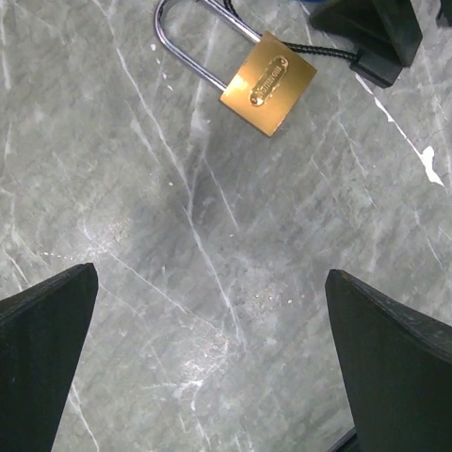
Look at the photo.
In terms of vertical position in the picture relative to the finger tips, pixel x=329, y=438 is further down.
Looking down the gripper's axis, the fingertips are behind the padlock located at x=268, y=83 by 17 cm.
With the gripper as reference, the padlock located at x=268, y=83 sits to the right.
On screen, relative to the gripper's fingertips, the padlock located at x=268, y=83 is higher.
